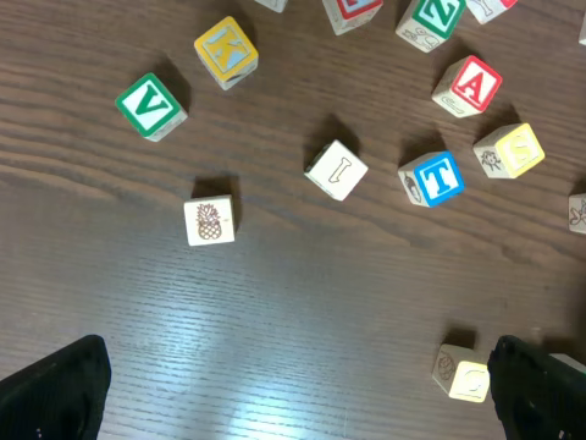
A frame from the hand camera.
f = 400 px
(1) Based on the image, should the gripper go left or right to approach the yellow block at 519,148?
Solution: Right.
(2) In the frame, is the pineapple block at 208,212 to the right or to the left of the yellow block at 519,148?
Solution: Left.
(3) Does the yellow-topped cube at 226,50 appear to the right of the jaws?
Solution: No.
(4) To get to the yellow-topped cube at 226,50, does the yellow block at 519,148 need to travel up or down in the frame?
Solution: Up.
